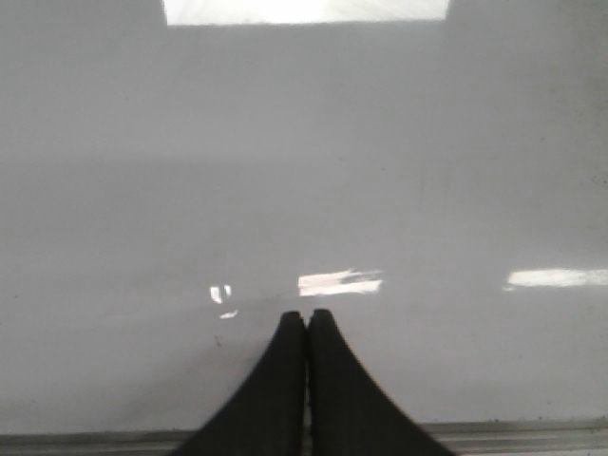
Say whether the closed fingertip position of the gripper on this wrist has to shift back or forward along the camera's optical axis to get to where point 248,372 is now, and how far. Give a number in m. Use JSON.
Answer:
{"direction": "forward", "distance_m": 0.026}

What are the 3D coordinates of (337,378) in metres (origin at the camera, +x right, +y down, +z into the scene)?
(0.005, 0.028, 0.081)

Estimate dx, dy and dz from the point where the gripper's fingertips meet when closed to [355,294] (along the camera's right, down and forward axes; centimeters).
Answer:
(1.4, -0.8, 2.9)

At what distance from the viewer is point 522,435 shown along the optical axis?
146 mm

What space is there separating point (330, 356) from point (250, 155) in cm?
7.7

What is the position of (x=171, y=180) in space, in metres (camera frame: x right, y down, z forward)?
(-0.042, -0.012, 0.144)

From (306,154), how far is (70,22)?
0.083 meters

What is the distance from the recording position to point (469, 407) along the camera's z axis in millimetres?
147

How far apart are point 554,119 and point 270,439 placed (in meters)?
0.139

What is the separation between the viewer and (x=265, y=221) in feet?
0.478

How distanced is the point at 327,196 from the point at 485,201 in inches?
2.03

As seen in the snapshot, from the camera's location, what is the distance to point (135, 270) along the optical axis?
14.2 cm

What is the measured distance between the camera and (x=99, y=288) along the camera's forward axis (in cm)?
14.2

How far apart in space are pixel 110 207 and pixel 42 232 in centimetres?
2.1

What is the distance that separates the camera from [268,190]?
0.146 m

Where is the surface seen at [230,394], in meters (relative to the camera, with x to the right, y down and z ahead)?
(-0.024, 0.054, 0.142)

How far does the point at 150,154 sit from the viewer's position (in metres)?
0.145

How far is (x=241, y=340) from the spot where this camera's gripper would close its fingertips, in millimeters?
34

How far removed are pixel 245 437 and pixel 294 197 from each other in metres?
0.090

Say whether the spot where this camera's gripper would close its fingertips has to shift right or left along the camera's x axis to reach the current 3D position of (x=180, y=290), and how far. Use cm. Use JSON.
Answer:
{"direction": "left", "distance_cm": 4.0}

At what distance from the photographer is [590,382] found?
0.494 feet

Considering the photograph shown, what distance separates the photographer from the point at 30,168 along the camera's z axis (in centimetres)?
14.2
